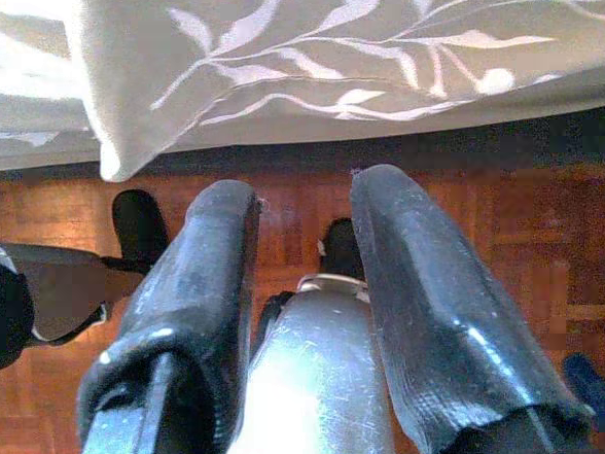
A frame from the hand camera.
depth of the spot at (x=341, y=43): 17 centimetres
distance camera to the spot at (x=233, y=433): 7 centimetres
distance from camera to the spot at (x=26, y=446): 75 centimetres
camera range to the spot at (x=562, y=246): 66 centimetres
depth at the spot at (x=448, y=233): 7 centimetres
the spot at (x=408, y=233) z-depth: 7 centimetres
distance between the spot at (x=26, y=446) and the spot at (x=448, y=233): 95 centimetres
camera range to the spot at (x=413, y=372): 6 centimetres
